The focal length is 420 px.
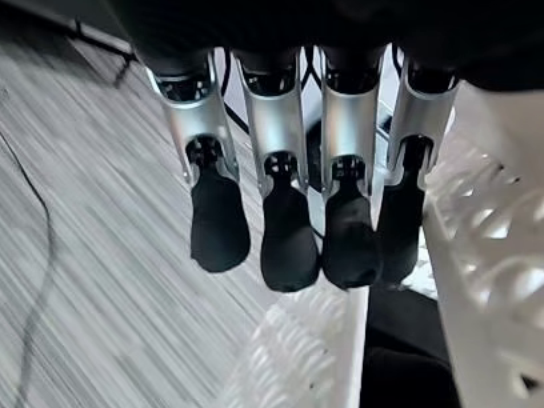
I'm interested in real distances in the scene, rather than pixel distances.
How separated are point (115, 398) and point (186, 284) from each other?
37.7 centimetres

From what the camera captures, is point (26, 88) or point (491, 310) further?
point (26, 88)

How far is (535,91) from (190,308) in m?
1.097

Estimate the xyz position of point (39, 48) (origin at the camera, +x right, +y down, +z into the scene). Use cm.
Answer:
(-80.9, -54.0, 159.7)

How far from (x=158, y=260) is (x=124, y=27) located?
1.135 metres

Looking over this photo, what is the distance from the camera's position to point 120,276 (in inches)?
40.97

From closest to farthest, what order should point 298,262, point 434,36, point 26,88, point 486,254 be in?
point 434,36, point 486,254, point 298,262, point 26,88

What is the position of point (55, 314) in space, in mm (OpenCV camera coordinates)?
(-433, 224, 877)

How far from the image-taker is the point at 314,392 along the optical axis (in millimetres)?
128

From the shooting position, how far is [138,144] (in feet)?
5.036

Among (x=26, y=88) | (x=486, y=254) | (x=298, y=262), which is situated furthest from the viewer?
(x=26, y=88)

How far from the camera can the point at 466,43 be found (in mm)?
60

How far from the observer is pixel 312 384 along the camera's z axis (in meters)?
0.131

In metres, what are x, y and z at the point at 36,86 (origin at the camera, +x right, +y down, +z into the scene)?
(-0.729, -0.364, 1.416)

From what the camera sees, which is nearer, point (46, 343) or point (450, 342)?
point (450, 342)

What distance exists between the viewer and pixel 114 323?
0.936 metres

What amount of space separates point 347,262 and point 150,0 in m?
0.068

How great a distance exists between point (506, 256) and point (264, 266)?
0.194ft

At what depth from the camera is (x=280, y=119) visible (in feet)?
0.346

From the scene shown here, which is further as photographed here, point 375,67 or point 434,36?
point 375,67

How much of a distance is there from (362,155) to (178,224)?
1264 mm

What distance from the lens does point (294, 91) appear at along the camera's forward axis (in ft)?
0.342

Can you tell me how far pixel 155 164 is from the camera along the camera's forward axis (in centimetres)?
150.7
